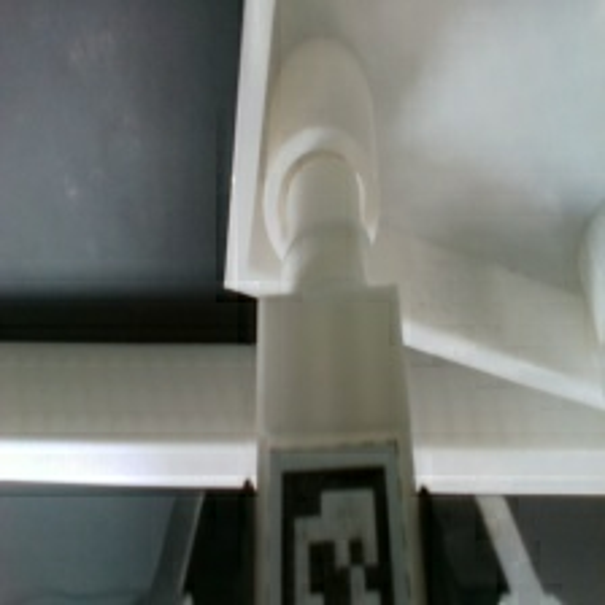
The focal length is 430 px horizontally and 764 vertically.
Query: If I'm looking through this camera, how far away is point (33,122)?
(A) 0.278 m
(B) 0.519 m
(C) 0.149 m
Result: (C)
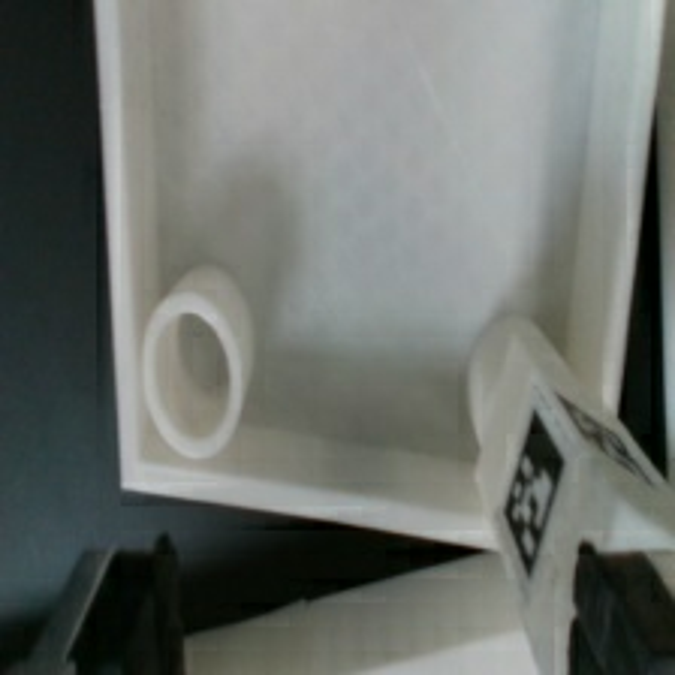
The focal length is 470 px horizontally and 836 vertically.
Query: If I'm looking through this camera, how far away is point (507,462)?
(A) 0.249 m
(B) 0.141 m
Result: (B)
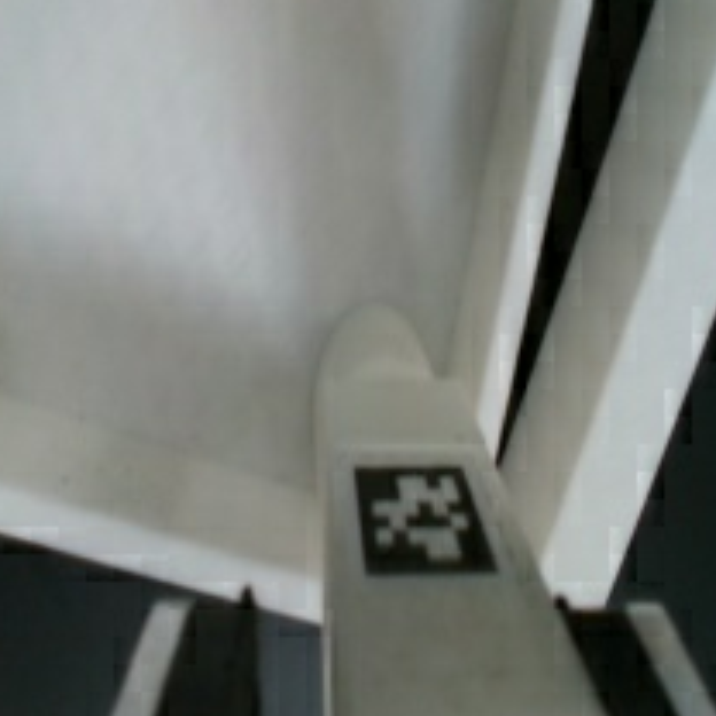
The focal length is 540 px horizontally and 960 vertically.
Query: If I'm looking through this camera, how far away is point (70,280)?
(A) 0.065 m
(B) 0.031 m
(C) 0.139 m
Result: (C)
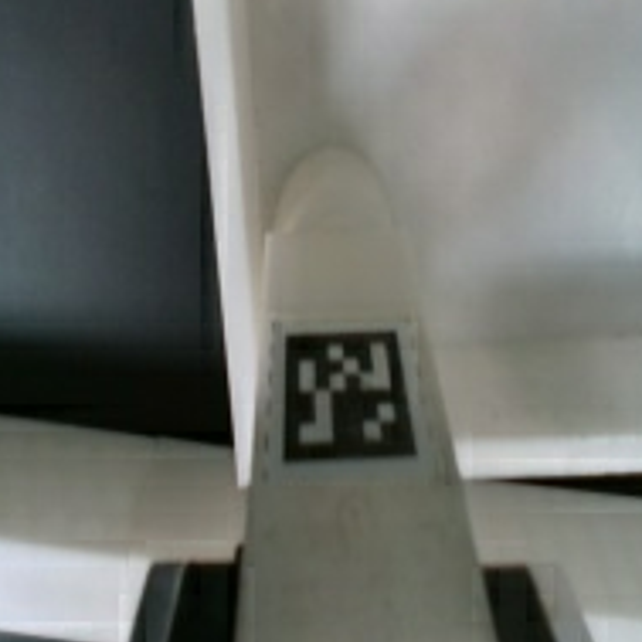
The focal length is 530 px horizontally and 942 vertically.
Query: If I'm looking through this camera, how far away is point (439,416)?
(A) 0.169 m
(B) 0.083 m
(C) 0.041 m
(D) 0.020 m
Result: (B)
